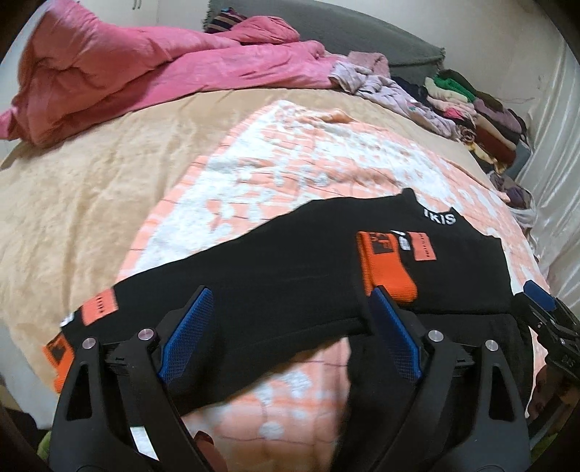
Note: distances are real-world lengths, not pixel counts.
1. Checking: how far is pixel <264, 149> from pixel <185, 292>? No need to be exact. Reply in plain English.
The direct distance between pixel <264, 149> and pixel <185, 292> works out to 27 centimetres.
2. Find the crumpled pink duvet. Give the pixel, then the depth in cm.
<145, 69>, 40 centimetres
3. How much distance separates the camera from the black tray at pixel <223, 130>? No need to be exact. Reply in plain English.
I'd need a view that shows the black tray, and this one doesn't.
